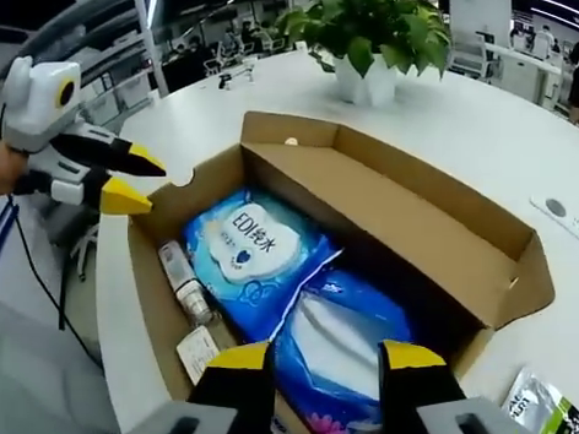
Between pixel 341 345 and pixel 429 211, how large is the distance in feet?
0.543

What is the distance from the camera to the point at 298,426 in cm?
14.6

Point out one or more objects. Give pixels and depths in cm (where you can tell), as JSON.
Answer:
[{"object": "green snack packet", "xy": [557, 424]}, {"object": "potted plant", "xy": [373, 33], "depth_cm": 38.2}, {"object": "open cardboard shoe box", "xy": [422, 229], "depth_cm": 18.6}, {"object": "small bottle", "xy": [183, 278], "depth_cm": 23.7}]

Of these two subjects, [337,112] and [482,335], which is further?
[337,112]

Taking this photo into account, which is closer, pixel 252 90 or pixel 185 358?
pixel 185 358

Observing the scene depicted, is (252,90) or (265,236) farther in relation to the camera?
(252,90)

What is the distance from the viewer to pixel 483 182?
0.290 meters

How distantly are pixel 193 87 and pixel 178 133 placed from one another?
75.0 cm

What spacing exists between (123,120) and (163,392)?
216.9cm

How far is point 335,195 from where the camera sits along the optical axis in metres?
0.200

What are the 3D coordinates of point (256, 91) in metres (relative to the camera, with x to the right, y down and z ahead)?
(-0.119, -0.419, 0.789)

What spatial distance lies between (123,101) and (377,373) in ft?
8.042

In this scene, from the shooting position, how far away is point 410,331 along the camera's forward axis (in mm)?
134

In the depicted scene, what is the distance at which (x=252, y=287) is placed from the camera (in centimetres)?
20.6

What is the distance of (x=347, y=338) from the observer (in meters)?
0.149

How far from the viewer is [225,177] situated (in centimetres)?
29.4

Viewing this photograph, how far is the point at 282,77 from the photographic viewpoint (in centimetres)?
86.8

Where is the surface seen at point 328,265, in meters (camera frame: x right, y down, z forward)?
(0.028, 0.035, 0.184)
